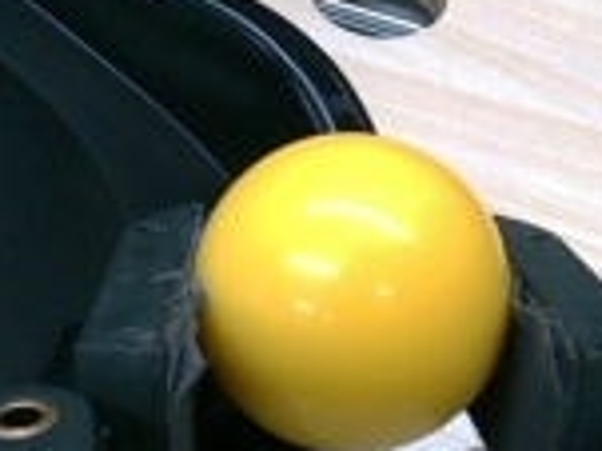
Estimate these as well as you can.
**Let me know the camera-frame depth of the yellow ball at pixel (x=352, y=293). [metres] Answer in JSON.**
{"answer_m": 0.080}

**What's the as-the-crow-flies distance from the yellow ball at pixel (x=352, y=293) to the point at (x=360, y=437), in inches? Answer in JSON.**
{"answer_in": 0.6}

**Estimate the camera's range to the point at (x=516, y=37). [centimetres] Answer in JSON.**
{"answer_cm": 30.8}

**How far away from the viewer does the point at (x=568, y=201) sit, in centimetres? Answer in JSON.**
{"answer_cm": 26.7}

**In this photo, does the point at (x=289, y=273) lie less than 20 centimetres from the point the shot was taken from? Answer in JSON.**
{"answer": true}

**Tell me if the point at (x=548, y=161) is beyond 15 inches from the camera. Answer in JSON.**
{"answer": false}

